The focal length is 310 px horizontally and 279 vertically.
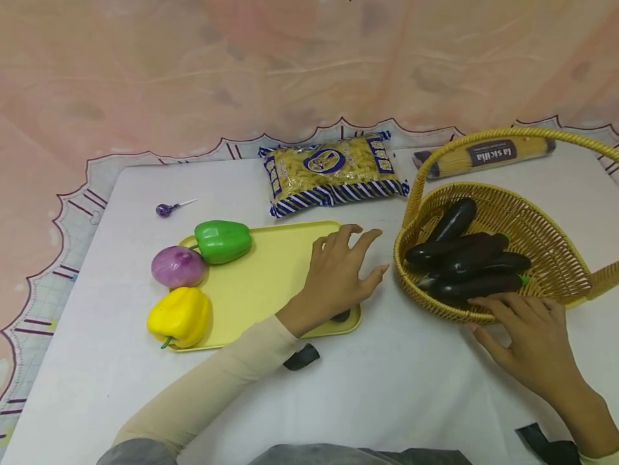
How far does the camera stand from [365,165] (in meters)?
0.569

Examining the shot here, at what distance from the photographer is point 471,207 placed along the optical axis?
501 millimetres

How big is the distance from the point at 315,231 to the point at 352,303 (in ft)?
0.675

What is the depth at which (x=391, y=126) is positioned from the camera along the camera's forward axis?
62.7 centimetres

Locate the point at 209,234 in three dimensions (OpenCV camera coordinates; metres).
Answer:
(-0.160, 0.003, 0.506)

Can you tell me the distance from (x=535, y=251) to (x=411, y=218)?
0.220 m

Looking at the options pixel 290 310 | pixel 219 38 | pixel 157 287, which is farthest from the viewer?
pixel 157 287

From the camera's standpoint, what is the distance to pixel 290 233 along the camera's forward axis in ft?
1.854

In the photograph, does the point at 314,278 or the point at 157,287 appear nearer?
the point at 314,278

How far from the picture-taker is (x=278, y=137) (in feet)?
2.044

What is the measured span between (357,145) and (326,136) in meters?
0.069

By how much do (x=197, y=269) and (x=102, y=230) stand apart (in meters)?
0.254

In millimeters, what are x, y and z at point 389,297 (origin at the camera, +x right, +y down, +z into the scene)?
(128, 116, 490)

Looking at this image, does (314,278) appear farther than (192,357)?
No

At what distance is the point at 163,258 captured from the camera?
0.489m

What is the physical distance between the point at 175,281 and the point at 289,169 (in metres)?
0.292

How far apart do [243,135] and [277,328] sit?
1.430ft

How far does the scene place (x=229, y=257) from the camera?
0.530 m

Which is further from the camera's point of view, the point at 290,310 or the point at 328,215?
the point at 328,215

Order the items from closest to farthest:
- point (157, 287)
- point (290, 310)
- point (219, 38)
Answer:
point (290, 310) → point (219, 38) → point (157, 287)

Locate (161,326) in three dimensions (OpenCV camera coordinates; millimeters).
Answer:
(-200, 141, 429)

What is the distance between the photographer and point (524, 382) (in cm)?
33.9

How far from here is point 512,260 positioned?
45.8cm
